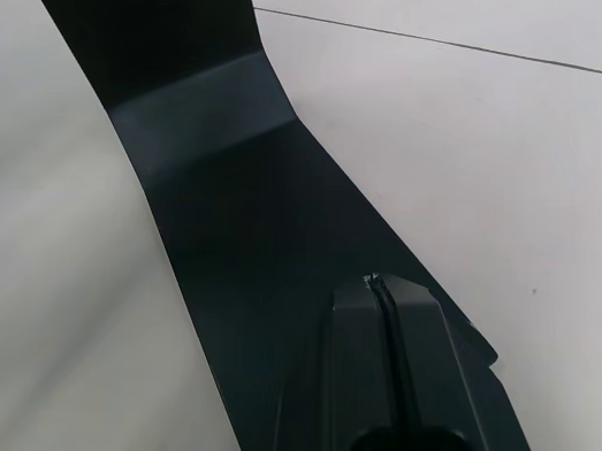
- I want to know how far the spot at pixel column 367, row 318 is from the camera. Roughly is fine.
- The depth of the spot at pixel column 367, row 318 is 3 inches.
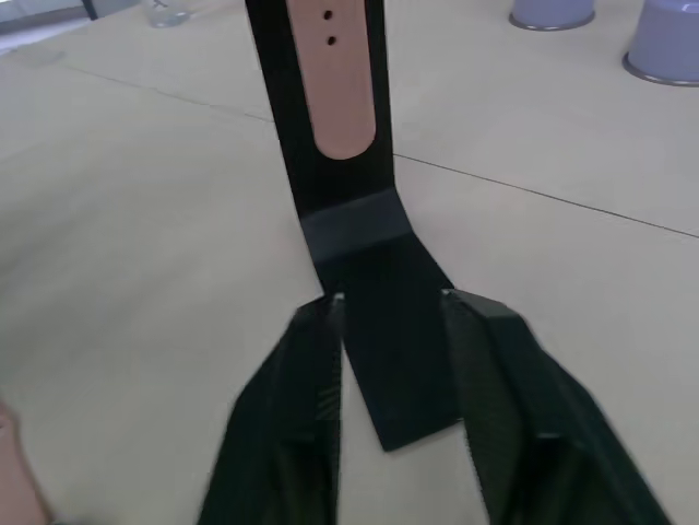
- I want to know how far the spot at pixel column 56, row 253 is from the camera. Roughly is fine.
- The depth of the spot at pixel column 56, row 253 is 9 inches.
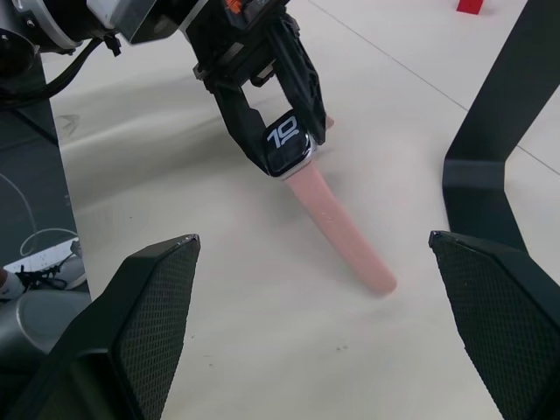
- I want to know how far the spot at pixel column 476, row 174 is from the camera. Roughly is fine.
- The depth of the spot at pixel column 476, row 174 is 12 inches.
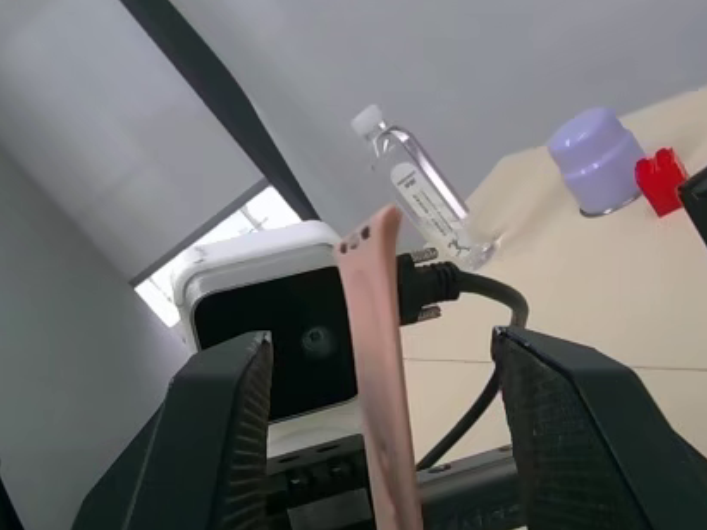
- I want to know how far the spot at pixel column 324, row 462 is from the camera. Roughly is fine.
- The depth of the spot at pixel column 324, row 462 is 6 inches.
